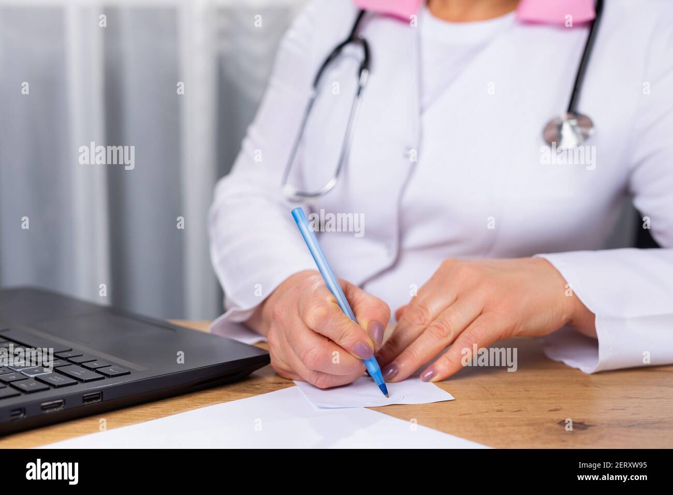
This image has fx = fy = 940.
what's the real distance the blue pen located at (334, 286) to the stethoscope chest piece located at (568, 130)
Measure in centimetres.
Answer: approx 28.4 cm
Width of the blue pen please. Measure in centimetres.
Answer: Around 0.7 cm, I'd say.
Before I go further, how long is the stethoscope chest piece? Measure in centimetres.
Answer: It measures roughly 4.2 cm.
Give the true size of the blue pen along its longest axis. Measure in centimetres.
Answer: It's about 13.5 cm long.
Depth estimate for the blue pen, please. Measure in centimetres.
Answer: It's roughly 61.3 cm from the lens.
